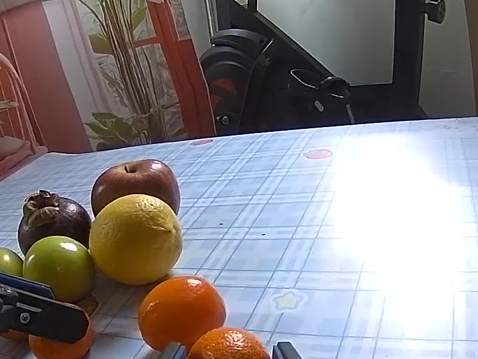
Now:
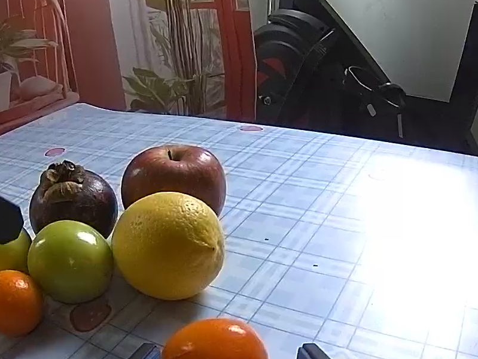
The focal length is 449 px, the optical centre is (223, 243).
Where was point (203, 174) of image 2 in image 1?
[156, 178]
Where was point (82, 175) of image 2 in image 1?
[57, 200]
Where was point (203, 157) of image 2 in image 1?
[154, 166]
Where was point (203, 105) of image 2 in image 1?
[164, 136]
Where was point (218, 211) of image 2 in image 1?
[173, 206]
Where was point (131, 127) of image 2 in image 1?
[96, 163]
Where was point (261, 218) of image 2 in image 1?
[215, 210]
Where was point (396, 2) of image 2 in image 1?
[327, 1]
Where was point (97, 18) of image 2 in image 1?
[50, 72]
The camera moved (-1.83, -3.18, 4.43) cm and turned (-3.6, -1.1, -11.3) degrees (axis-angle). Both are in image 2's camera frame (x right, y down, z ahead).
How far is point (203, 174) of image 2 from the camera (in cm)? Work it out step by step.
In image 1: (156, 178)
Lens distortion: small
Corrected for the turn = (156, 178) rotated by (3.6, 1.1, 11.3) degrees = (181, 138)
Parallax in y = 138 - 174 = -36 px
Pixels from centre = 138 - 243 = -105 px
Depth = (focal length * move down - pixels from centre * move ahead) / parallax = (449 * (-3.18) - (-105) * 4.43) / (-36) = (-1427.82 - (-465.15)) / (-36) = -962.67 / (-36) = 26.7 cm
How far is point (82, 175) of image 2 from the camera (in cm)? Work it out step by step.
In image 1: (57, 200)
Lens distortion: too large to triangulate
Depth: about 26.5 cm
